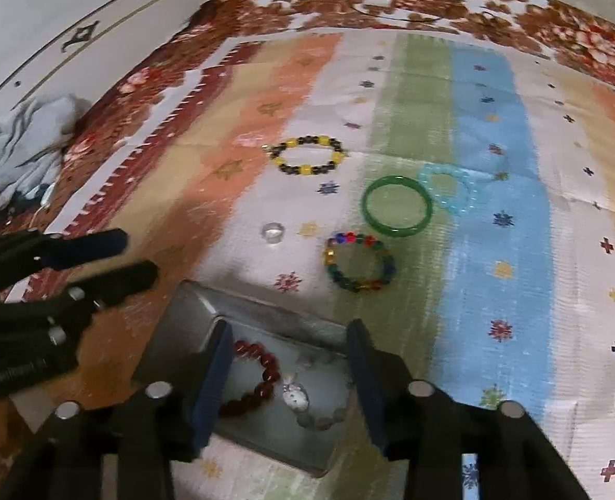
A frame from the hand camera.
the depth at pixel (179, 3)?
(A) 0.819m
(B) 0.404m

A

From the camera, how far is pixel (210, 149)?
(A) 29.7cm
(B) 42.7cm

B

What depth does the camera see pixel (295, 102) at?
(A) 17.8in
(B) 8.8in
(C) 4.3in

A

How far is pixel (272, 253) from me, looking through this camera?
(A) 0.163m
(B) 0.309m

B

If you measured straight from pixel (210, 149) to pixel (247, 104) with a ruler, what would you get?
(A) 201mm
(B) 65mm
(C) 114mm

C

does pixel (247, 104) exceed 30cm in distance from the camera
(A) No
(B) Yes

B

